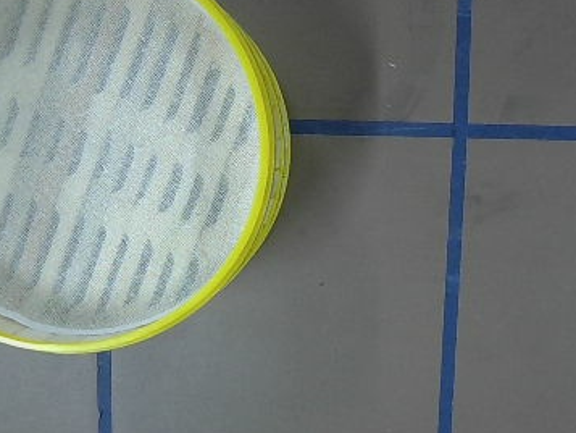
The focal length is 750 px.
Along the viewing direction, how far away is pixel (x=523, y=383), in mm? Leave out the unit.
518
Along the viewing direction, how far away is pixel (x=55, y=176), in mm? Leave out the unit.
438
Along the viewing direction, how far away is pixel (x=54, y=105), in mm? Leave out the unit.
432
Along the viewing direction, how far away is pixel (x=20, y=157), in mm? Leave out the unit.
437
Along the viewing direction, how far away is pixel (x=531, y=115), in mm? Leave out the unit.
495
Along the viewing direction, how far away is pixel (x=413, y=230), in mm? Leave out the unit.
511
